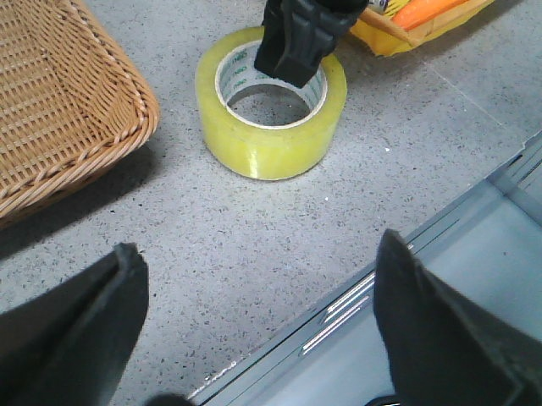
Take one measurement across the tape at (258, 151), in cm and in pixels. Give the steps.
Physical size: about 11.0 cm
Edges: (196, 78), (333, 133)
Apparent size = sqrt((333 - 196)^2 + (133 - 78)^2) = 148 px
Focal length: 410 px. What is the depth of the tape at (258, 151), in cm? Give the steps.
Distance = focal length * physical size / apparent size = 410 * 11.0 / 148 = 30.5 cm
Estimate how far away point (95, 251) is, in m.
0.29
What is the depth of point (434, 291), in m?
0.09
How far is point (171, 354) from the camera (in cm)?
25.7
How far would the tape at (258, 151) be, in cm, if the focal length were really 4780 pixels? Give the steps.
Distance = focal length * physical size / apparent size = 4780 * 11.0 / 148 = 355.3 cm
